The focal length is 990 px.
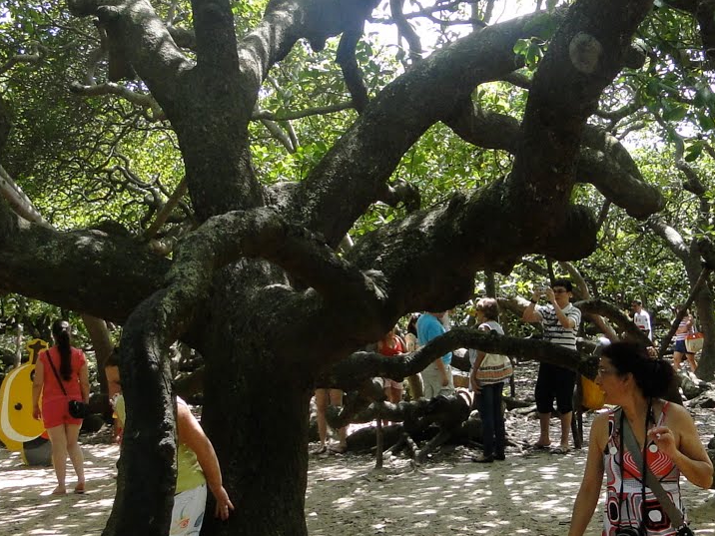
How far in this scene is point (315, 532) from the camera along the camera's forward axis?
7386 mm

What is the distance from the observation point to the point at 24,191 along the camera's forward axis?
11386 millimetres

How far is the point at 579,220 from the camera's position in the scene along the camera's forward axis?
474 cm

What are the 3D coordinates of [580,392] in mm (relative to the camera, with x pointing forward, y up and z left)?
(10873, -1391, -2492)

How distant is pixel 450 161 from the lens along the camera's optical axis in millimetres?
12389

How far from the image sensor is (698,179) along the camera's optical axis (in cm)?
1263

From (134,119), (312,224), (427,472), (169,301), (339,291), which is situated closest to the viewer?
(169,301)

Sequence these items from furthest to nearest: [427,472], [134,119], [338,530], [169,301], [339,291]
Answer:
[134,119] > [427,472] > [338,530] > [339,291] > [169,301]

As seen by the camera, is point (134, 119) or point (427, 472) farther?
point (134, 119)

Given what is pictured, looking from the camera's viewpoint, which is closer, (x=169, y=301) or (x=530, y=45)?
(x=169, y=301)

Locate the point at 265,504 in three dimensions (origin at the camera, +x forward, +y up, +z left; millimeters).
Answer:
(4823, -1138, 438)

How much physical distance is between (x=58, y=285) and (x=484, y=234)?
1969 mm

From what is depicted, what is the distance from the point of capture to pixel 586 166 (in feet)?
17.8

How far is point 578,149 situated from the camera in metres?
4.24

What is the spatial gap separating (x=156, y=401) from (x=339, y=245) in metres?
2.87

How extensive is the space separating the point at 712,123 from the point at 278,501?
8.83 ft

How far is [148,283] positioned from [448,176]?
8319mm

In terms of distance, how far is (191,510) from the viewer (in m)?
4.67

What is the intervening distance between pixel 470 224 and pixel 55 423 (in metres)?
5.98

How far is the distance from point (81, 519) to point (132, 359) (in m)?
5.88

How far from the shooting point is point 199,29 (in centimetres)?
551

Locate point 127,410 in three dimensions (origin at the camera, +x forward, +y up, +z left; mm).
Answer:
(2776, -391, 627)

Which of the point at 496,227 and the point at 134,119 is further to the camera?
the point at 134,119
